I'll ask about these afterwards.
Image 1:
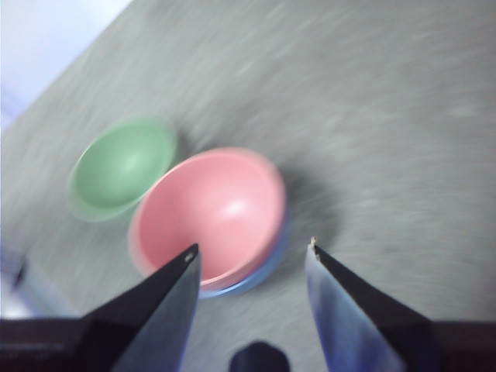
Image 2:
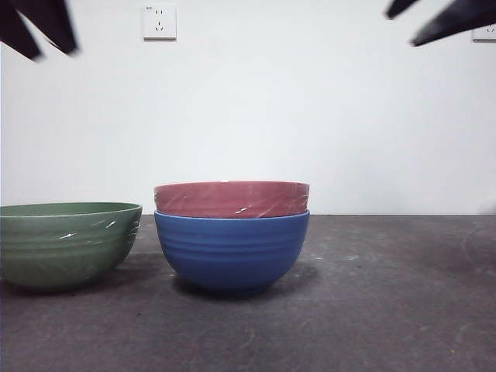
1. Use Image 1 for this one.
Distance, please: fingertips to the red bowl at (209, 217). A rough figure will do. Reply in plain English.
It measures 11in.
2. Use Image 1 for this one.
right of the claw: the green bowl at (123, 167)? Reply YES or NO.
NO.
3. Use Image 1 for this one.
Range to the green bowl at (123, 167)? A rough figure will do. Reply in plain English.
21in.
